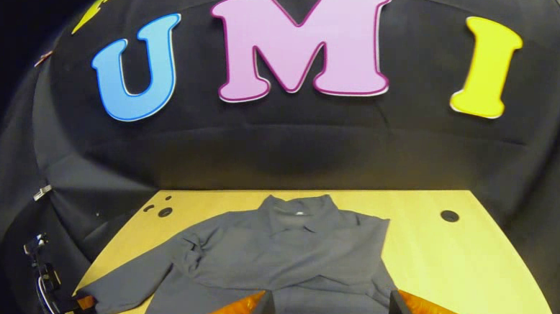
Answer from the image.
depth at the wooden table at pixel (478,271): 260 mm
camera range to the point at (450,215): 437 mm
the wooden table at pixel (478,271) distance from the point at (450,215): 200 mm
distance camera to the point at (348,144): 522 mm
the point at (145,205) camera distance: 735 mm
